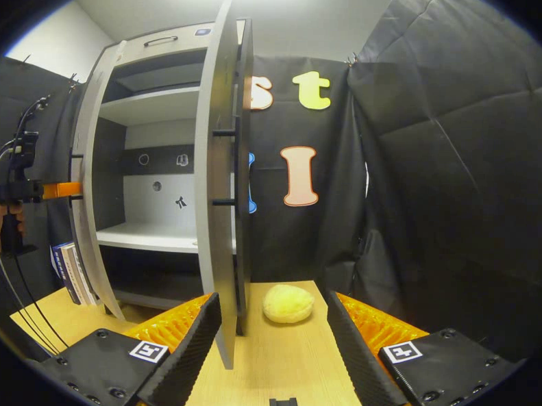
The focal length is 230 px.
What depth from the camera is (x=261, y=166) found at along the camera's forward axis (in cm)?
100.5

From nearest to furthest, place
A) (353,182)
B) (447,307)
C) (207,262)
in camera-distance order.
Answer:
(207,262)
(447,307)
(353,182)

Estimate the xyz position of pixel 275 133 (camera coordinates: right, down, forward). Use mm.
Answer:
(22, -377, 1007)

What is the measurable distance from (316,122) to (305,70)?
0.388m

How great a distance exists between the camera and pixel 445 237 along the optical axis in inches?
17.65

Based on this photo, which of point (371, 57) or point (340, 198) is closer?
point (371, 57)

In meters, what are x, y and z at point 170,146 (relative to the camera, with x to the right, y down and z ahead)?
(-0.370, -0.236, 0.720)

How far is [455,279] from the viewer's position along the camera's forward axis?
39.1cm

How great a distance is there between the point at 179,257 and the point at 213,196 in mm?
641

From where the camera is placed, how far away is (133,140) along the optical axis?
0.694m

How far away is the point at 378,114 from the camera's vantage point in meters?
0.737

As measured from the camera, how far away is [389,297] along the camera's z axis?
828 mm

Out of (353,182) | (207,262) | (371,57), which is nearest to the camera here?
(207,262)

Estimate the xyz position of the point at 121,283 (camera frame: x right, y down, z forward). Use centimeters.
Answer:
(-52.6, 31.6, 58.9)

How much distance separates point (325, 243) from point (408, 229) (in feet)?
1.574

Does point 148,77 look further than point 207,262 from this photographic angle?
Yes

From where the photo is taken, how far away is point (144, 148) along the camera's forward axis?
0.708 metres

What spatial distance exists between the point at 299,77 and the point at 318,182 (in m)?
0.676

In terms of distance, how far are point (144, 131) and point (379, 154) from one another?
0.950 meters

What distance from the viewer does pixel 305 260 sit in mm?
1076

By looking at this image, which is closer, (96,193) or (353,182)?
(96,193)

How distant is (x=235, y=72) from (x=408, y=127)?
0.532 meters

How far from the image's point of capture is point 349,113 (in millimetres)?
1028
